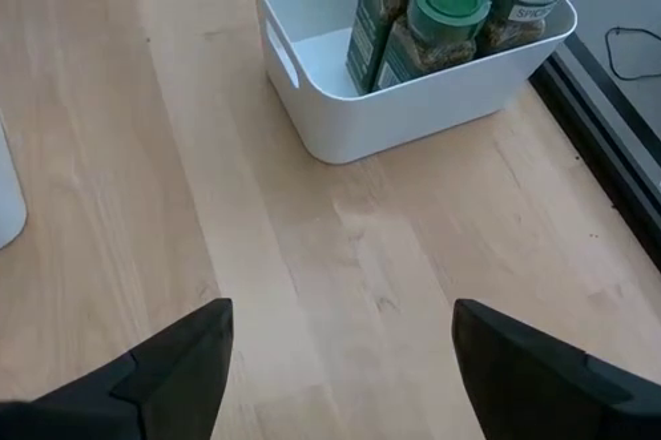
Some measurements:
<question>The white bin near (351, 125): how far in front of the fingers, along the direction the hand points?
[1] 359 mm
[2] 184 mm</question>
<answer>[2] 184 mm</answer>
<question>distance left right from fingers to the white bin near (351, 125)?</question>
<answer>right by 19 mm</answer>
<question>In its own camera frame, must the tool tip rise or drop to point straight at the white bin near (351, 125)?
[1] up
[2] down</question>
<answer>[1] up</answer>
